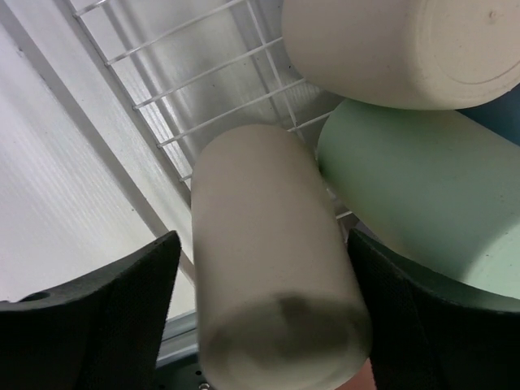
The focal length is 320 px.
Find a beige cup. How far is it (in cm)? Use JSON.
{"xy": [284, 322], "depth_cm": 9.7}
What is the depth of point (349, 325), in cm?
10.0
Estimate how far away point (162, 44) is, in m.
0.202
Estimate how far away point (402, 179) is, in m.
0.133
